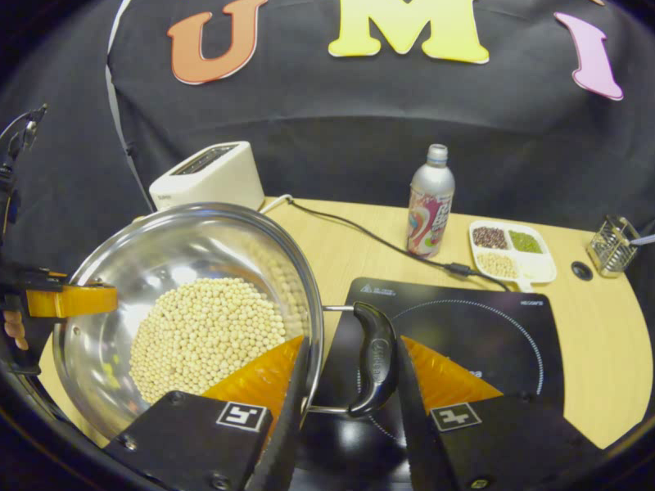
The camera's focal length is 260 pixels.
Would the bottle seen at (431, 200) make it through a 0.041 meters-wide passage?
No.
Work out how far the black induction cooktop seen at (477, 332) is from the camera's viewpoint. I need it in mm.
255 millimeters.
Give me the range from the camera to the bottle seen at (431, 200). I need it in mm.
365 millimeters.
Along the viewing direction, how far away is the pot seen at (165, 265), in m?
0.209 meters.
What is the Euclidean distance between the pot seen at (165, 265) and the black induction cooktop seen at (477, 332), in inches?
13.2 inches.
